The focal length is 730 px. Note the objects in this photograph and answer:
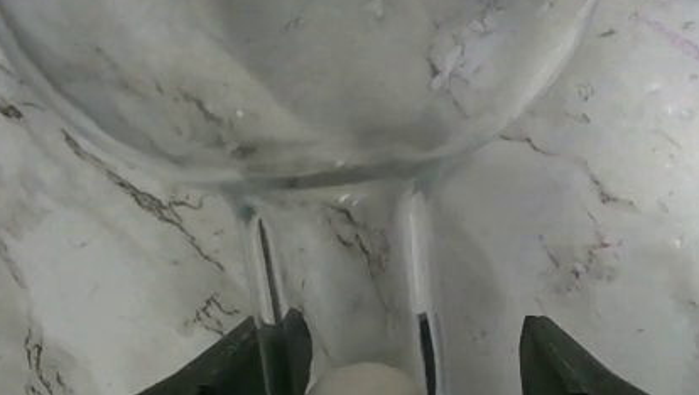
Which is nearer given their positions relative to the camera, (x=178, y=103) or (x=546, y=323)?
(x=546, y=323)

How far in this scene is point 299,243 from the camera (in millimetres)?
144

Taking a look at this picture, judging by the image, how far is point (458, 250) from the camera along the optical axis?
0.167 meters

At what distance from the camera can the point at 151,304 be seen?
0.595 ft

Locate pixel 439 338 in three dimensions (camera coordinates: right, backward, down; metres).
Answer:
(0.021, -0.163, 0.032)

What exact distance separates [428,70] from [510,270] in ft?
0.161

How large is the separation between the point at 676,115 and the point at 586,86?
0.067 ft

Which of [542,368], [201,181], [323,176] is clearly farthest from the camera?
[201,181]

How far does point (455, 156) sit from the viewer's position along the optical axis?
0.163m

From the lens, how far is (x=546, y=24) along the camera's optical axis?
15.4 cm

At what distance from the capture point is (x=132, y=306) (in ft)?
0.597

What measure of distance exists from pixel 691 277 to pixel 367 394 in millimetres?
82

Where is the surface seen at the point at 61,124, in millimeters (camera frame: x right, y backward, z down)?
(-65, -176, -16)

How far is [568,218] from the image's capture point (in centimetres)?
16.1

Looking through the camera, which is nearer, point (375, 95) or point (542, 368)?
point (542, 368)

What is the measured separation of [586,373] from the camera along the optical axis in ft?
0.343

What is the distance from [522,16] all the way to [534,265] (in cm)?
5.5

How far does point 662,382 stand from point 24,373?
15.7cm

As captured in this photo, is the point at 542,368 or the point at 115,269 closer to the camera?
the point at 542,368

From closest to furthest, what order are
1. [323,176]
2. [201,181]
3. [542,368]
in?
1. [542,368]
2. [323,176]
3. [201,181]

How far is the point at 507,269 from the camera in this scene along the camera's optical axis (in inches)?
6.52

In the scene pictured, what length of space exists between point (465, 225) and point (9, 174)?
0.107 metres

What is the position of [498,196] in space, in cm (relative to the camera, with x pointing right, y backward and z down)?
(3.4, -16.3, 0.0)
